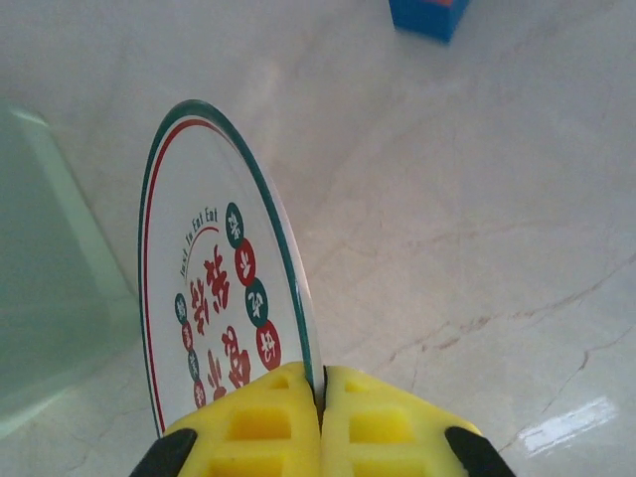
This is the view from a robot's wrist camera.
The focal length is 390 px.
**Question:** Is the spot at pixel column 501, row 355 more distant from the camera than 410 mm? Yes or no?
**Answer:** no

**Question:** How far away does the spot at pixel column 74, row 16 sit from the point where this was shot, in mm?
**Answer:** Approximately 289 mm.

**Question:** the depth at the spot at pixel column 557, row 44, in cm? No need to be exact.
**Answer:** That's 19 cm.

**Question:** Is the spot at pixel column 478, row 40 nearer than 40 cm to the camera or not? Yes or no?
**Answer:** yes

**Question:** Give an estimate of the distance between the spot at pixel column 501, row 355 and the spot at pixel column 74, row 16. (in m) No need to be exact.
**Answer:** My estimate is 0.37 m.

